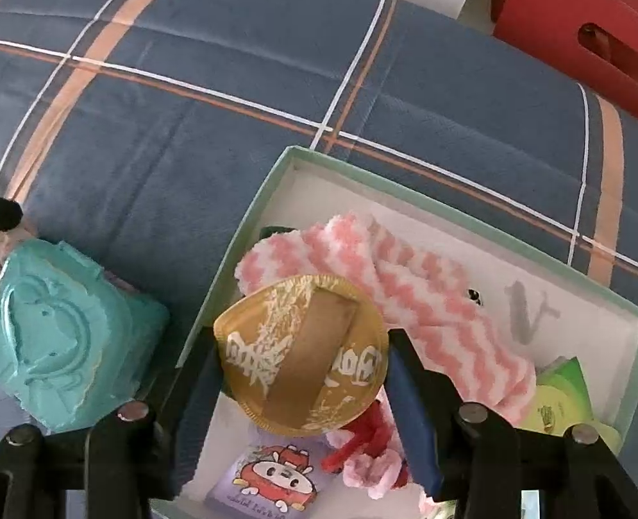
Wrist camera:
more distant of pixel (579, 467) / pixel (347, 347): Pixel (347, 347).
estimated depth of pixel (563, 49): 33 centimetres.
foreground pick, pixel (527, 457) vs pixel (568, 179): Pixel (527, 457).
depth of pixel (504, 122): 27 centimetres.
